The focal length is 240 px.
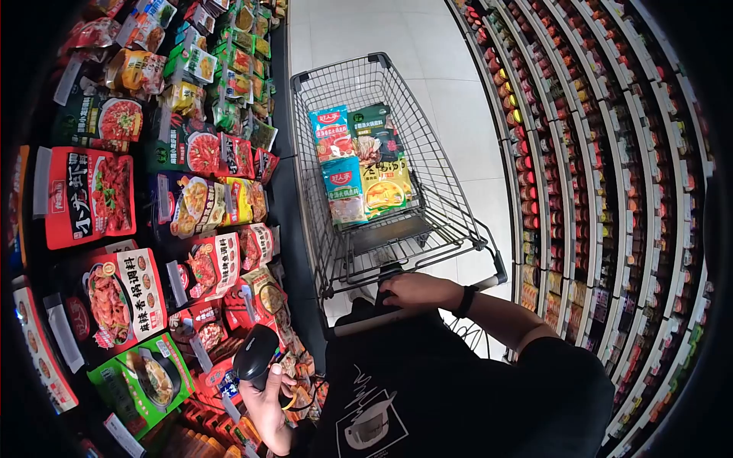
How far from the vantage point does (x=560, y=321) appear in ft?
3.173

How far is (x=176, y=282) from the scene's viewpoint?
37.8cm

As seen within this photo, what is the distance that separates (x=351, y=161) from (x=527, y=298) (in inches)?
58.75

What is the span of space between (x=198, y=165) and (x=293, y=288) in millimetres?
1056

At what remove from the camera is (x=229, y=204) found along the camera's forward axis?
66.2cm

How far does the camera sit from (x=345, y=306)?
4.893ft

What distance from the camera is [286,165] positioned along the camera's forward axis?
1.268 metres

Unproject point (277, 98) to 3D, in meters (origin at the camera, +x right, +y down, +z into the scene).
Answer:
(-0.568, -0.845, 1.254)

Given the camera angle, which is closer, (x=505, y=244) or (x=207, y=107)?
(x=207, y=107)

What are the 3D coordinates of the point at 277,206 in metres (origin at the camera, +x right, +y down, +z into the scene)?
(-0.534, -0.147, 1.348)

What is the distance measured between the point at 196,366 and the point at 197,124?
738 millimetres

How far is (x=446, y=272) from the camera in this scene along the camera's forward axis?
148.3 centimetres

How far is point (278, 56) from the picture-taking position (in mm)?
1244

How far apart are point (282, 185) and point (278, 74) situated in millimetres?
806

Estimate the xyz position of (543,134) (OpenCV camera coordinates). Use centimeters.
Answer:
(109.6, -59.0, 105.1)

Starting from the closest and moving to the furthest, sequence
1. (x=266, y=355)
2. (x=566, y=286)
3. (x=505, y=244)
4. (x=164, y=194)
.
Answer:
1. (x=266, y=355)
2. (x=164, y=194)
3. (x=566, y=286)
4. (x=505, y=244)

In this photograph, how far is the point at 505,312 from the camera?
0.388 meters

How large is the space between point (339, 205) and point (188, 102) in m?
0.709

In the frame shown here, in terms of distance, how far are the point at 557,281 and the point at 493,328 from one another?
1160 millimetres

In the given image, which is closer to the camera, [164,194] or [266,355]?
[266,355]

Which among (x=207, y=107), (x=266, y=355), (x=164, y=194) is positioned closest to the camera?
(x=266, y=355)

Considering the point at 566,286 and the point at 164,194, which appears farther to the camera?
the point at 566,286

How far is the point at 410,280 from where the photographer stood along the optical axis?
50.5 cm
